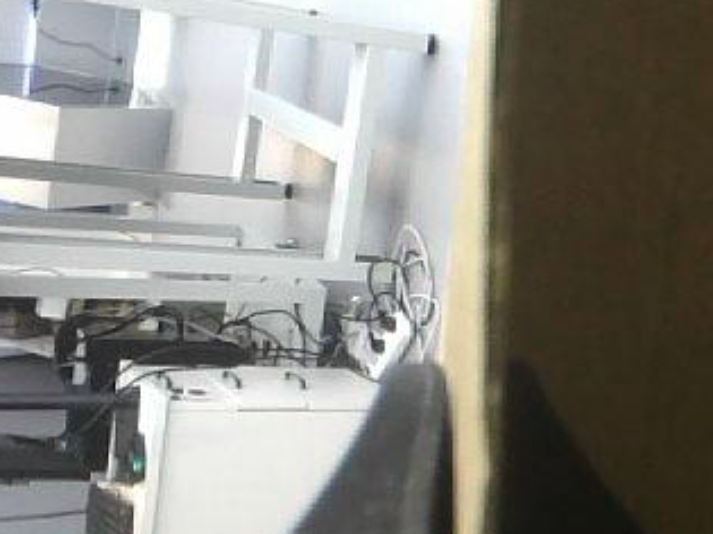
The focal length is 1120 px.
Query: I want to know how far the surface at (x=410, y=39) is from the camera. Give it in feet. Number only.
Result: 8.9
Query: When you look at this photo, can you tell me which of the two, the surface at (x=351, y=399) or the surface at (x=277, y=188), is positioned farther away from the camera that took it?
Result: surface at (x=277, y=188)
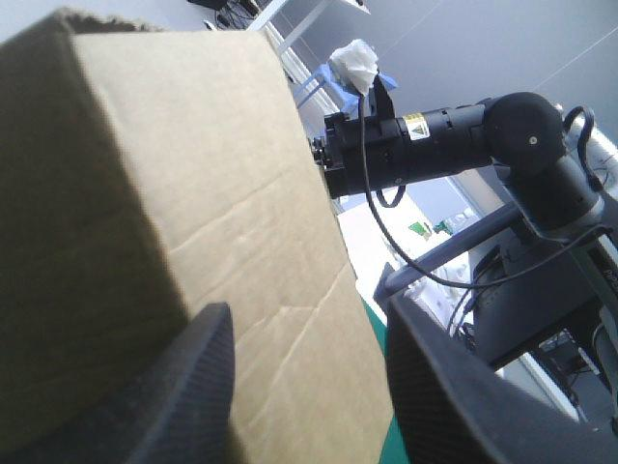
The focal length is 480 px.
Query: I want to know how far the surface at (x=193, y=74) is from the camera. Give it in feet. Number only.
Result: 0.5
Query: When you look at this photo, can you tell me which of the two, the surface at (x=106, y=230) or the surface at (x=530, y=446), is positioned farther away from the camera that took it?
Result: surface at (x=106, y=230)
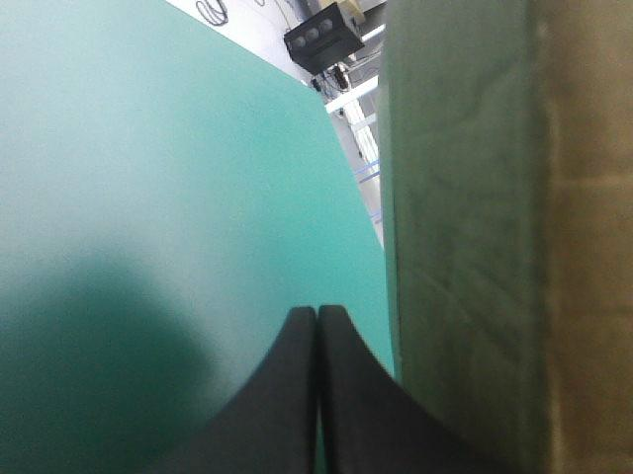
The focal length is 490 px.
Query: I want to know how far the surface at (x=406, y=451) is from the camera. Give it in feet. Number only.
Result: 0.2
